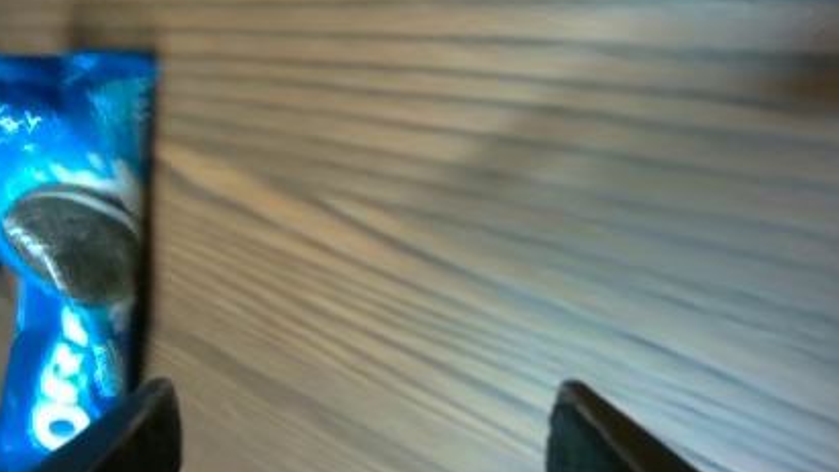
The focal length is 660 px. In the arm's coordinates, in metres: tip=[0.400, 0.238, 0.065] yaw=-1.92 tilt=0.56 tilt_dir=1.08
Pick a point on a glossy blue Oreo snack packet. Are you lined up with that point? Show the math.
Glossy blue Oreo snack packet: at (52, 111)
Going straight down, the gripper lands at: (528, 232)
Gap right in the picture ≈ -0.138 m
Gap up in the picture ≈ 0.015 m
Picture right, in the arm's axes = (cos(yaw), sin(yaw)) = (cos(-1.92), sin(-1.92)) = (-0.342, -0.940)
Picture up, in the arm's axes = (-sin(yaw), cos(yaw)) = (0.940, -0.342)
Move = gap right × picture right + gap up × picture up = -0.138 × (-0.342, -0.940) + 0.015 × (0.940, -0.342) = (0.061, 0.125) m
Goal = tip + move = (0.400, 0.238) + (0.061, 0.125) = (0.461, 0.363) m
Distance to move = √(0.061² + 0.125²) = 0.139 m
Lined up (within 0.02 m)? 0.139 ≥ 0.02, so no
